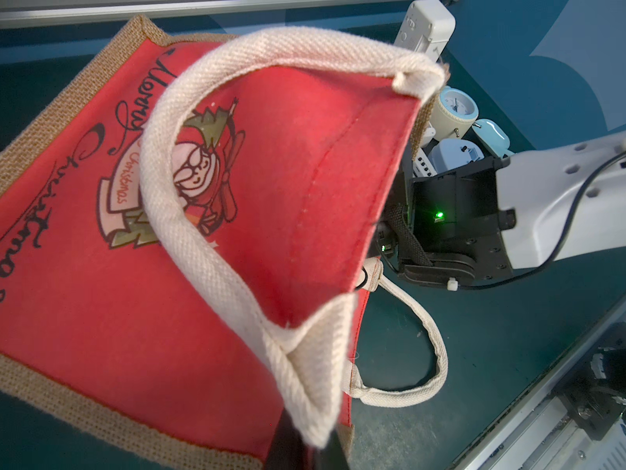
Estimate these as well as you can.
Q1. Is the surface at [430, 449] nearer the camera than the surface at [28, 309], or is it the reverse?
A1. The surface at [28, 309] is closer to the camera.

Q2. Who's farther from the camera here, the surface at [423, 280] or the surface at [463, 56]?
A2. the surface at [463, 56]

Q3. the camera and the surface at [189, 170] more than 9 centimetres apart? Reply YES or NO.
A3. YES.

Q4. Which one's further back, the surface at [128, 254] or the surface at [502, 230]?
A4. The surface at [502, 230] is the farther one.

